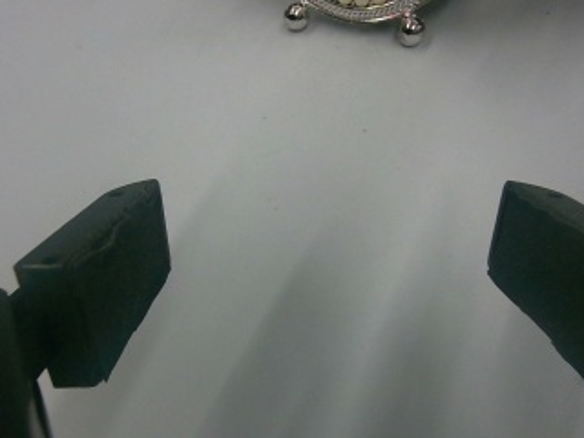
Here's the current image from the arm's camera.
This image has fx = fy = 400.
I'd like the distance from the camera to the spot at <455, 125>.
about 0.161 m
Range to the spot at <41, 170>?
about 0.176 m
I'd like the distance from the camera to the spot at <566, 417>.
about 0.106 m
